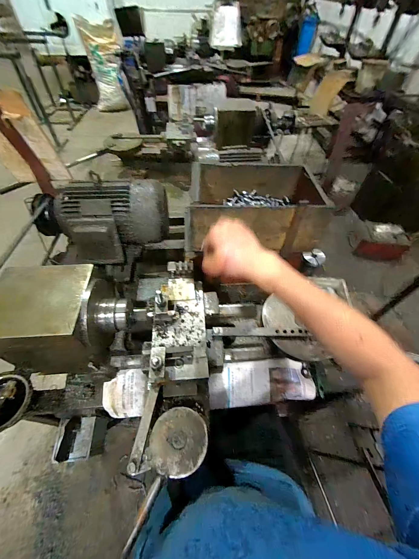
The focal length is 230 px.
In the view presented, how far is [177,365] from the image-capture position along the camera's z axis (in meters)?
0.46

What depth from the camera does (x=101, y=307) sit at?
1.525 ft

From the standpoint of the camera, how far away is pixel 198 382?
1.571 feet

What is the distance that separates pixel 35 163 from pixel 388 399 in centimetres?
108.2

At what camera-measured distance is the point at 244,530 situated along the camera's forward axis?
266 millimetres

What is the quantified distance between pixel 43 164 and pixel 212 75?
2.22 m

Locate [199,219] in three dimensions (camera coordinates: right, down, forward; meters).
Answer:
(-0.024, -0.149, 0.577)

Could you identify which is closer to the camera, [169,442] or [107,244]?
[169,442]

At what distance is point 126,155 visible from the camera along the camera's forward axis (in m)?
1.19

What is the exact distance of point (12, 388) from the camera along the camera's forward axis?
58.0 centimetres

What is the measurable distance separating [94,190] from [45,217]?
0.18m

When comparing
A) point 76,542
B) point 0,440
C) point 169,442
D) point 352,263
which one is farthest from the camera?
point 352,263

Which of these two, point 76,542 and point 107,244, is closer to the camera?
point 107,244

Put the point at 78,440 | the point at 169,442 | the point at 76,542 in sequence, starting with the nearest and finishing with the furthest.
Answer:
1. the point at 169,442
2. the point at 78,440
3. the point at 76,542

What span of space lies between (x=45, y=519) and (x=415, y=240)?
8.974 ft

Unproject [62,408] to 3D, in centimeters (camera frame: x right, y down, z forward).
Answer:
(-37.8, 33.1, 60.0)

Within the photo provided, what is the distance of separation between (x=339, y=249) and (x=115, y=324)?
207.1cm

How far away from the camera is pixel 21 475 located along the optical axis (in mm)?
1062

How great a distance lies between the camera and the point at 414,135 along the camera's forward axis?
66.48 inches

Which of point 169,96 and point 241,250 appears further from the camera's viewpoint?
point 169,96

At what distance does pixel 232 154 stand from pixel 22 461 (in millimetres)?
1650

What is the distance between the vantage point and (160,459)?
0.39 meters

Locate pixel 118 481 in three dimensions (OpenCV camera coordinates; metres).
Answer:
(-0.400, 0.890, 1.030)
